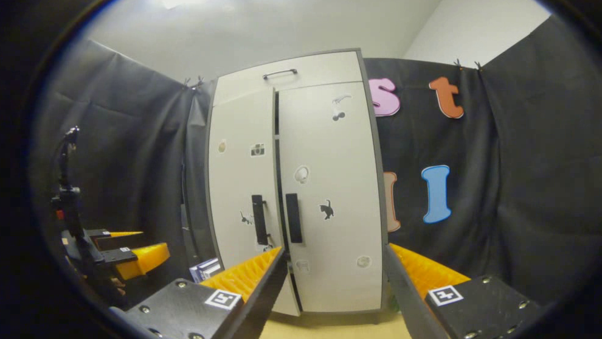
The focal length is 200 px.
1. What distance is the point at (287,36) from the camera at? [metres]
1.742 m
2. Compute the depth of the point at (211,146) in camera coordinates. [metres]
0.541 m
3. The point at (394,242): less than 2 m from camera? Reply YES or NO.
YES
